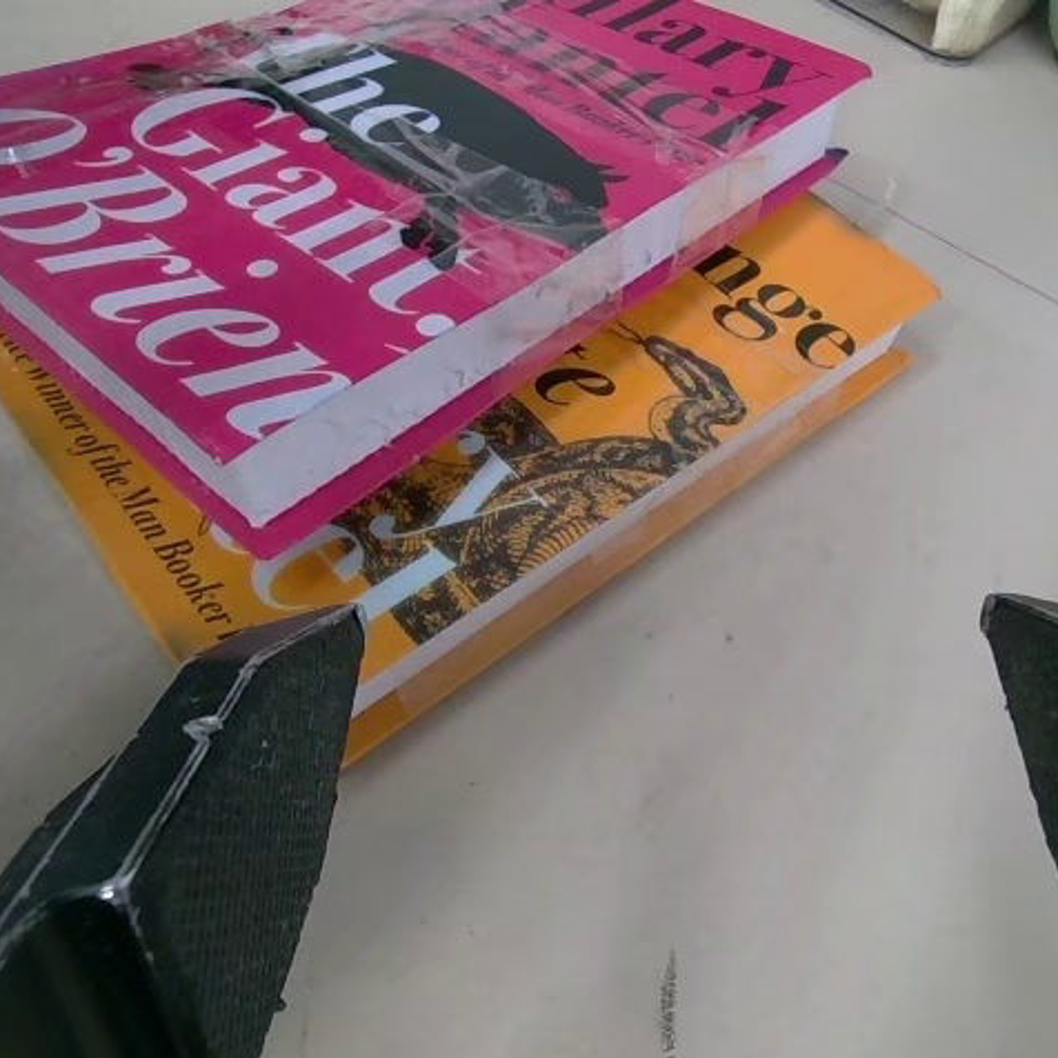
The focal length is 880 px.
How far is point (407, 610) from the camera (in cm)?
18.6
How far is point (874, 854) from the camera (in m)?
0.204
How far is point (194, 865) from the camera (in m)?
0.063
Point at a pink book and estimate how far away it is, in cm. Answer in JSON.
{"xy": [334, 201], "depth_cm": 20.8}
